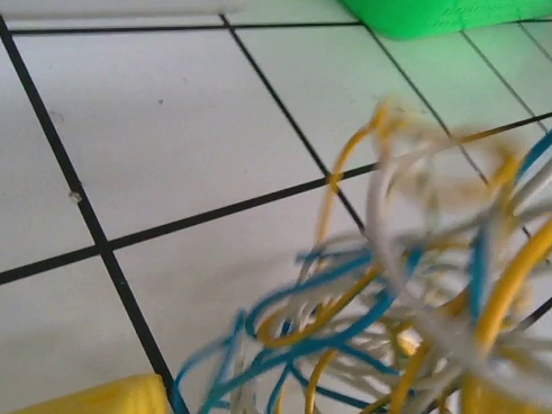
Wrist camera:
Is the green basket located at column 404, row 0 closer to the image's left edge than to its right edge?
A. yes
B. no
B
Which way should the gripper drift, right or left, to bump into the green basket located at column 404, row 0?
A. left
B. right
B
